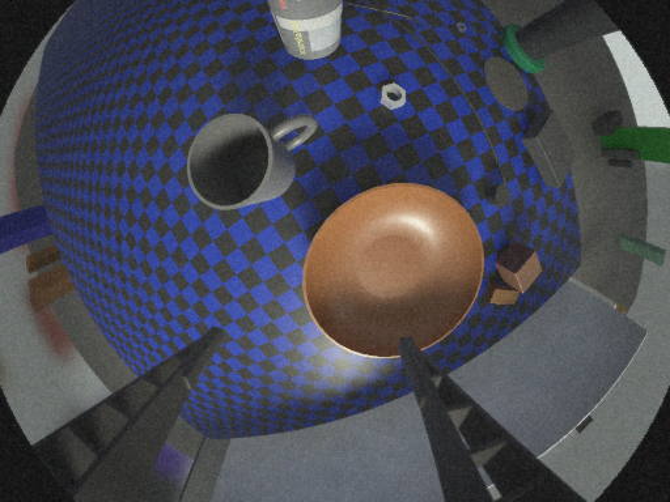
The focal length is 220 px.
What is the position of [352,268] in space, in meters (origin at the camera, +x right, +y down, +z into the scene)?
(0.020, 0.020, 0.255)

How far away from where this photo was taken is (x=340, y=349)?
0.966ft

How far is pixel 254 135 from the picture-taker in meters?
0.192

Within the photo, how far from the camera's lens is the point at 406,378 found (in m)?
0.316

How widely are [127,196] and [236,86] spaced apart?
228 millimetres

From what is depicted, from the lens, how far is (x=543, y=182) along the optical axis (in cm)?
22.4

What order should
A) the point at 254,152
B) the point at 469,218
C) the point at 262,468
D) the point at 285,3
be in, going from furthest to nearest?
the point at 262,468 > the point at 254,152 > the point at 469,218 > the point at 285,3

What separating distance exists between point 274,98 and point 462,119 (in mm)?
222

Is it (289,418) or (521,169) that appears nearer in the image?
(521,169)

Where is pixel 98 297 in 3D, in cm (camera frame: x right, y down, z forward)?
(-50.6, 9.9, 28.1)

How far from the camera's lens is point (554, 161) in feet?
0.609

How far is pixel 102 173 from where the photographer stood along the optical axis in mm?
213

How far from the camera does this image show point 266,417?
1.157 ft

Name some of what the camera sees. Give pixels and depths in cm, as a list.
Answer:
- bowl (393, 269): 25.6 cm
- block (518, 266): 21.5 cm
- mug (244, 160): 21.9 cm
- cap (497, 195): 21.2 cm
- can (308, 26): 12.5 cm
- nut (393, 90): 19.7 cm

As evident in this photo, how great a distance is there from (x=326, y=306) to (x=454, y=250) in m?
0.160

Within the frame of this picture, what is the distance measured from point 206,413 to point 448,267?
577mm

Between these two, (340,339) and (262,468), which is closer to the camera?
(340,339)

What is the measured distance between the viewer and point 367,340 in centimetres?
25.1
